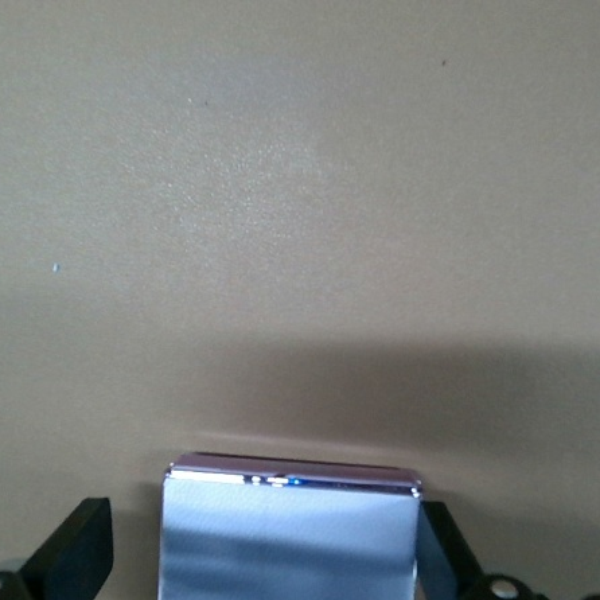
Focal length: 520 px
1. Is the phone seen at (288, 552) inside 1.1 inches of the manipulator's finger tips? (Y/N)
Y
